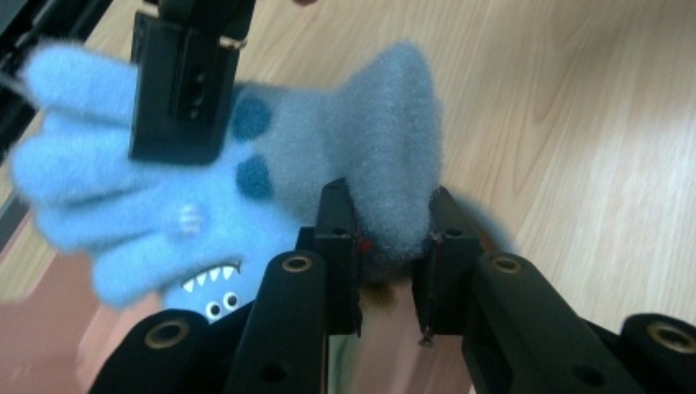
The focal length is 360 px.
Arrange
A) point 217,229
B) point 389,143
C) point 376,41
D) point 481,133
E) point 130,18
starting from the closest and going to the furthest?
point 389,143 < point 217,229 < point 481,133 < point 376,41 < point 130,18

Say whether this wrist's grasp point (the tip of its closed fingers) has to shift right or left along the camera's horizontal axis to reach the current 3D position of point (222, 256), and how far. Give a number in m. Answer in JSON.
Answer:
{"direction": "left", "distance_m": 0.050}

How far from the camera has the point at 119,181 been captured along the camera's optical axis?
111 mm

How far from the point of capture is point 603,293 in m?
0.18

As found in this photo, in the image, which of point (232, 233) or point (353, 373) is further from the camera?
point (353, 373)

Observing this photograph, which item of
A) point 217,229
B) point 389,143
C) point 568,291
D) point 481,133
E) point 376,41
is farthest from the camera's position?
point 376,41

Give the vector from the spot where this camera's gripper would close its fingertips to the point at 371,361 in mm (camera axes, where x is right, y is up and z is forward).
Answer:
(4, -85, 86)

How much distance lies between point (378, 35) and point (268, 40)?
0.10 meters

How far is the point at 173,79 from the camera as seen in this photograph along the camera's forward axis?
0.10 metres

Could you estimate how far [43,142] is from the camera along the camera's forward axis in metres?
0.10

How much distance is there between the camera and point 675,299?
17.3cm

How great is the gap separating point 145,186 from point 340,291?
80 millimetres

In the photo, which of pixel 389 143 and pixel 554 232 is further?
pixel 554 232

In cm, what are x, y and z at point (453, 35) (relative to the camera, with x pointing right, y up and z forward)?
(7.8, 12.0, 26.3)

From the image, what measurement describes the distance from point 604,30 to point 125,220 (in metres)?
0.29

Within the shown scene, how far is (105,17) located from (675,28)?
53.0 centimetres

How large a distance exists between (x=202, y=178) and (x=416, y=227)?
0.236 ft

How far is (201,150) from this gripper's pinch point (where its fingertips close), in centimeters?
6.1

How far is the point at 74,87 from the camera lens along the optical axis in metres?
0.10

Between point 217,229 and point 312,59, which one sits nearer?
point 217,229

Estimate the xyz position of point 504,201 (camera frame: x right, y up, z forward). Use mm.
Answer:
(93, -2, 212)

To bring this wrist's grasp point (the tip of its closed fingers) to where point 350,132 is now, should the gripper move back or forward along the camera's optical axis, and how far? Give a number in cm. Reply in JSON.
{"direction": "back", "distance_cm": 2.1}

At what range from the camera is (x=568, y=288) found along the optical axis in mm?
187

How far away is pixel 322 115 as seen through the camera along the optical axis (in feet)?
0.33

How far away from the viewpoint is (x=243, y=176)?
104mm

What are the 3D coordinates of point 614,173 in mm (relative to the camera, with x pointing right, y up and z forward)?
(151, 14, 200)

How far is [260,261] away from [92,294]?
22.9cm
